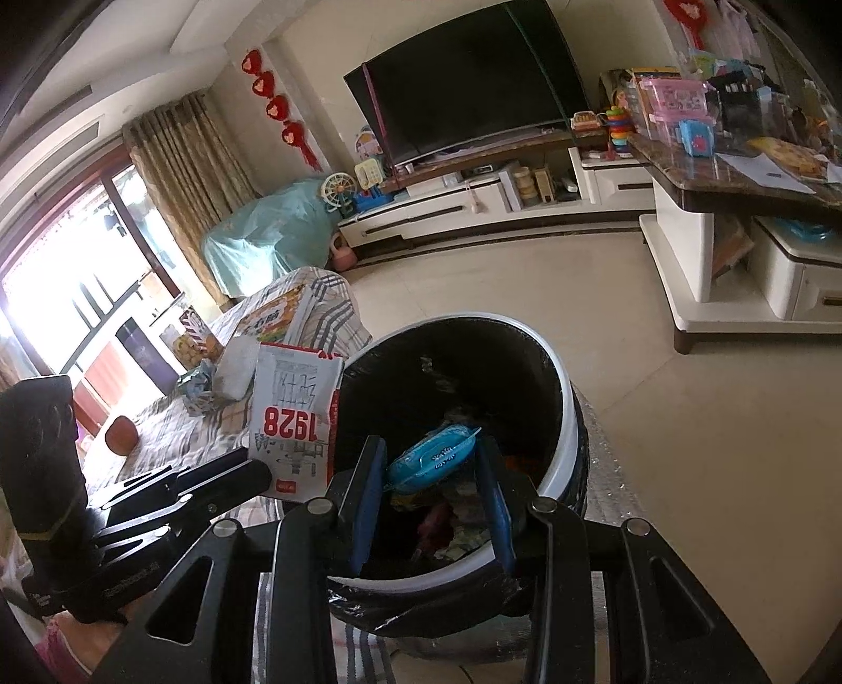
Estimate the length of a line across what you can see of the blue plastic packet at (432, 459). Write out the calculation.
Actual span: about 1.5 cm
Opposite edges: (421, 441), (444, 478)
Span in the image = sqrt((444 - 421)^2 + (478 - 441)^2) = 44 px
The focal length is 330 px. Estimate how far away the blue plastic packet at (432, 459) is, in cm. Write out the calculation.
Distance = focal length * actual span / span in the image = 330 * 1.5 / 44 = 11.2 cm
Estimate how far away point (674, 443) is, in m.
0.52
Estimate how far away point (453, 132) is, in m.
1.39
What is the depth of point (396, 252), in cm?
193.3
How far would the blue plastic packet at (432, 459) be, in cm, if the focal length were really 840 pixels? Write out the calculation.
Distance = focal length * actual span / span in the image = 840 * 1.5 / 44 = 28.6 cm
